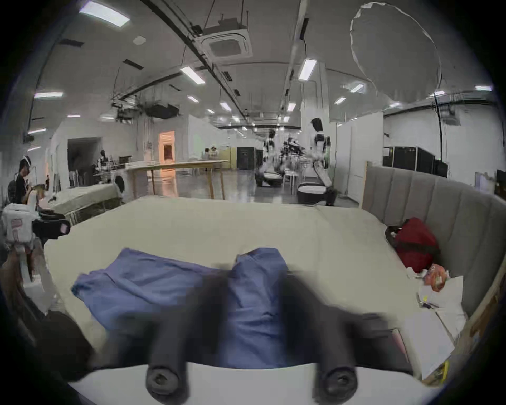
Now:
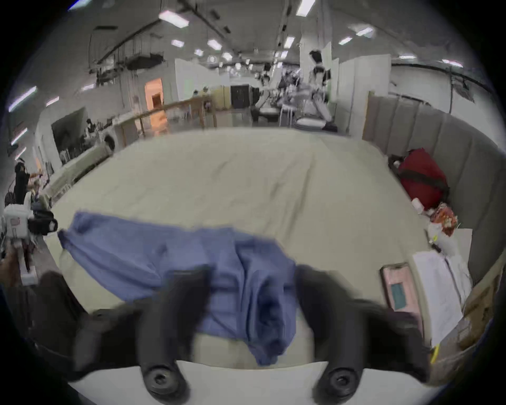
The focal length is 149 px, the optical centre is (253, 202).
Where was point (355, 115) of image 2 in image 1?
[353, 176]
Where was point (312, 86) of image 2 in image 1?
[314, 155]
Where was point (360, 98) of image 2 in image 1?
[357, 160]
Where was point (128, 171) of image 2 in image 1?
[143, 234]
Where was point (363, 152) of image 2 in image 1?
[363, 226]
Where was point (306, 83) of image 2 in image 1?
[307, 151]
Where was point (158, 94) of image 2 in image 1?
[170, 145]
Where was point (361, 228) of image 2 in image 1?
[359, 308]
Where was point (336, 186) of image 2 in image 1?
[340, 271]
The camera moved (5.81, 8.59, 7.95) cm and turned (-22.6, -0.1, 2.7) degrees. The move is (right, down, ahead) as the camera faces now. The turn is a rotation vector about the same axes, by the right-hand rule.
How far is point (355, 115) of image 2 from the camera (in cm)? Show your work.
Match in image 1: (353, 176)
Lens distortion: too large to triangulate
Depth by eye: about 215.5 cm
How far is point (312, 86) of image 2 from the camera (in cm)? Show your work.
Match in image 1: (314, 155)
Lens distortion: too large to triangulate
Depth by eye: about 163.0 cm
